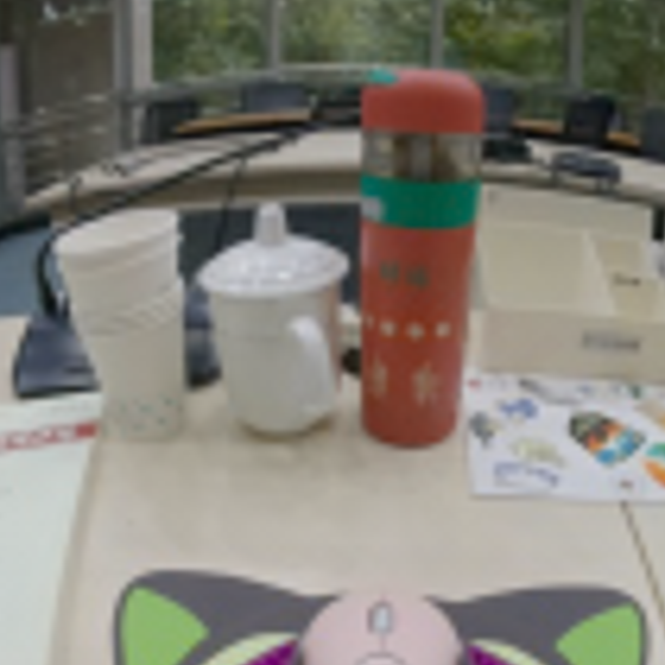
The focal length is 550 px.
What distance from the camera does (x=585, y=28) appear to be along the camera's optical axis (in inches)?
153.24

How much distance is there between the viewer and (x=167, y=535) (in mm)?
278

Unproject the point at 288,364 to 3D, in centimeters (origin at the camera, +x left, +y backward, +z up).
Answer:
(2.5, -31.8, -1.7)

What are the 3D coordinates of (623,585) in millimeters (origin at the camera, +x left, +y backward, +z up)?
(-147, -229, -122)

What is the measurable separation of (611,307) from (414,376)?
199 mm

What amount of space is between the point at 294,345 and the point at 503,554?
0.524ft

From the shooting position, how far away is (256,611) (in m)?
0.231

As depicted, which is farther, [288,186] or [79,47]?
[79,47]

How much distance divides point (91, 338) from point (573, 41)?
4953 mm

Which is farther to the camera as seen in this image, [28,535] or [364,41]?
[364,41]

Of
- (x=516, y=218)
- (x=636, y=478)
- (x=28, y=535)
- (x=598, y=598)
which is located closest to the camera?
(x=598, y=598)

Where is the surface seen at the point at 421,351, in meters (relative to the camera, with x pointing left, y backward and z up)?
(-0.049, -0.308, -0.010)

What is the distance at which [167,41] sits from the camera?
4.270m

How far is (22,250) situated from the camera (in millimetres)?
3797

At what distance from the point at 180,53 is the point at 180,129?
1741 millimetres

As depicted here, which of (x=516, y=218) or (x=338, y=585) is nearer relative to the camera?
(x=338, y=585)

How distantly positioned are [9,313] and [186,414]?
108.74 inches

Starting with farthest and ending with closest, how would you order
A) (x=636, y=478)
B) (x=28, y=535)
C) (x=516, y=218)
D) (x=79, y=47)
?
(x=79, y=47) → (x=516, y=218) → (x=636, y=478) → (x=28, y=535)

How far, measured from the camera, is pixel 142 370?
33.4 cm

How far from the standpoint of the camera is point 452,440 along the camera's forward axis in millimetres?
345

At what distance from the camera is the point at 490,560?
0.254 m

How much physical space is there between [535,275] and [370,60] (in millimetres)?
4475

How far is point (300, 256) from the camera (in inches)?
12.73
